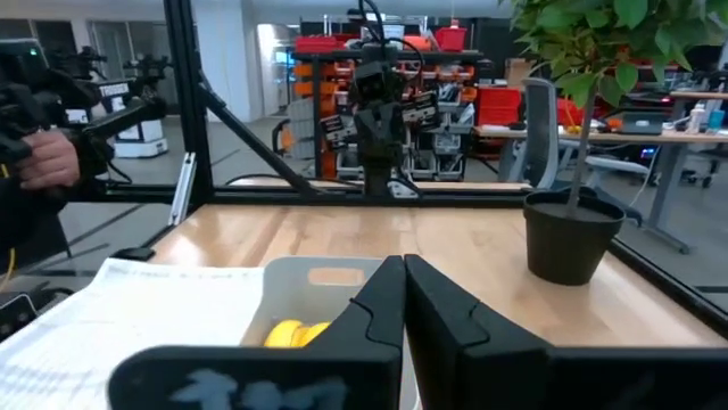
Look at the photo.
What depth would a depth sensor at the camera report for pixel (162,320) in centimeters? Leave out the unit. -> 39
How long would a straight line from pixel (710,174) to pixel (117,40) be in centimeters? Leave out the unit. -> 656
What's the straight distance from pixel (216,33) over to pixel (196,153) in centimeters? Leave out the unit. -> 498
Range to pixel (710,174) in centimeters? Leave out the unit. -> 353
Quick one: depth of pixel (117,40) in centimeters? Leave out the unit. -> 432
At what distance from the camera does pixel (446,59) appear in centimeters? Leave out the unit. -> 213
